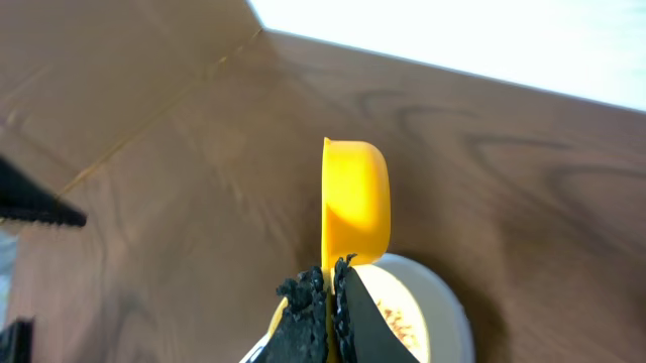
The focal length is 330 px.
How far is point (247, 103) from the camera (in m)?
0.679
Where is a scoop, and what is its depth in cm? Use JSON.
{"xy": [353, 214], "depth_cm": 13.4}
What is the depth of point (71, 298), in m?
0.528
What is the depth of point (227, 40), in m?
0.861
